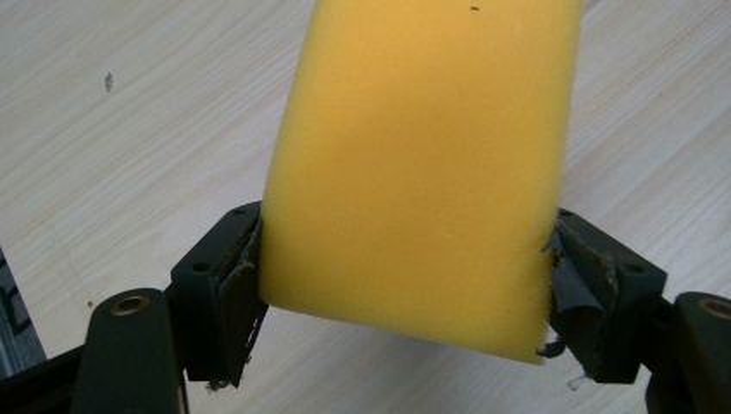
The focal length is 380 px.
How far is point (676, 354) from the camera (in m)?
0.061
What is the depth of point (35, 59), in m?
0.275
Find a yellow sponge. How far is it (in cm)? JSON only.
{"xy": [412, 194], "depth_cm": 8.4}
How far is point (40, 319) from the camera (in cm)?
21.8
